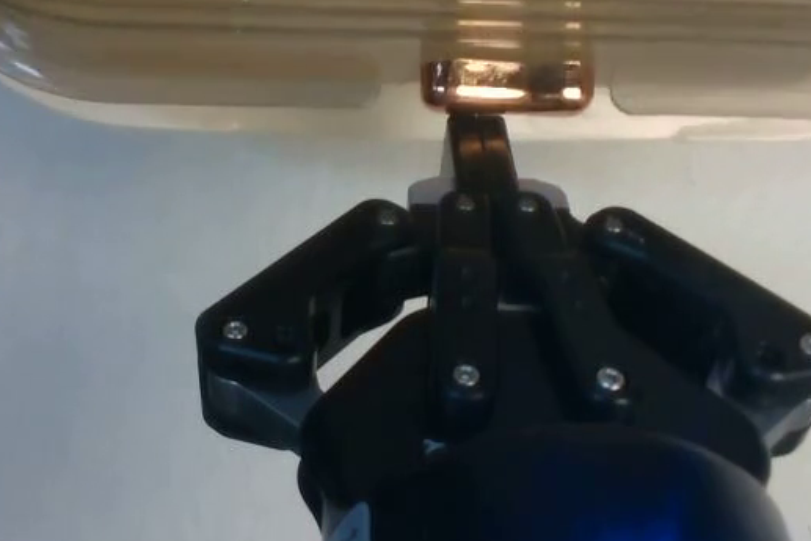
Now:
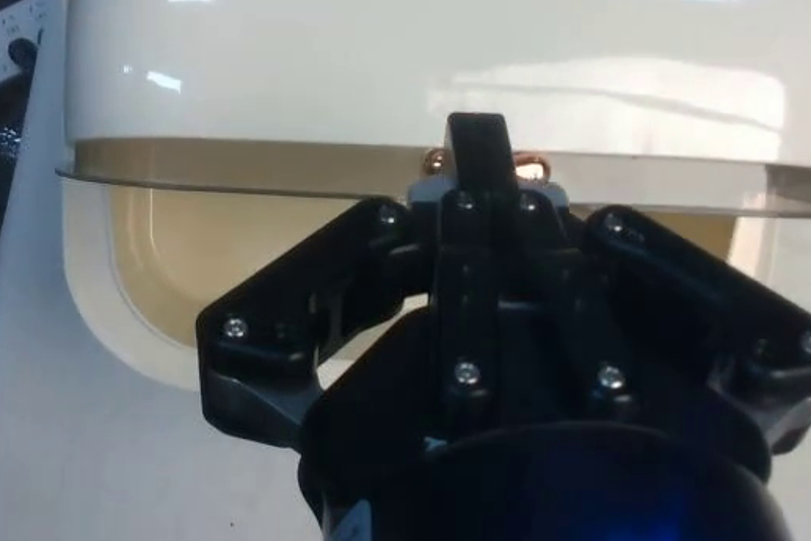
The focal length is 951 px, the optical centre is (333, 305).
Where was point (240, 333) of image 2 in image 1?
moved
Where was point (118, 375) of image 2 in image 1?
[40, 126]
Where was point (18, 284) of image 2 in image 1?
out of view
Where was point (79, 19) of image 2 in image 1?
out of view
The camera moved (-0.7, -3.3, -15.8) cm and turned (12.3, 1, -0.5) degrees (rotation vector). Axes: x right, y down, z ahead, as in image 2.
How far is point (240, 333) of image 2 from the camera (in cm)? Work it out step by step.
Same point in image 1: it moved, so can't triangulate
Estimated depth ≈ 15.9 cm
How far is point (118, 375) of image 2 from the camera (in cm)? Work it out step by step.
Same point in image 1: (40, 126)
Lens distortion: small
Corrected for the turn = (40, 126) rotated by (-12.3, -1, 0.5) degrees = (28, 329)
Shift in x = 28 − 118 = -90 px
Pixels from centre = 28 − 333 = -305 px
Depth = (focal length × move right − pixels from centre × move ahead) / shift = (951 × (-0.7) − (-305) × (-15.8)) / (-90) = (-665.7 − 4819) / (-90) = -5484.7 / (-90) = 60.9 cm
